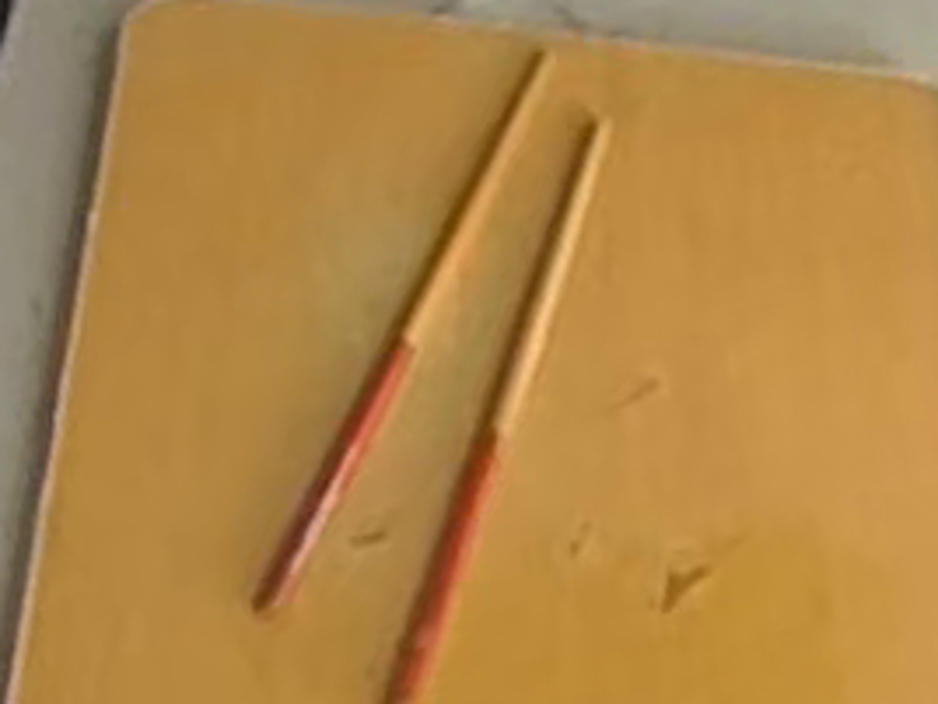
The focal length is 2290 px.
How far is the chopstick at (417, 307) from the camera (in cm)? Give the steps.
Edges: (556, 52), (266, 611)
Actual span ≈ 20.2 cm
Span in the image = √((556 − 266)² + (611 − 52)²) = 630 px
Depth = focal length × actual span / span in the image = 2290 × 20.2 / 630 = 73.4 cm
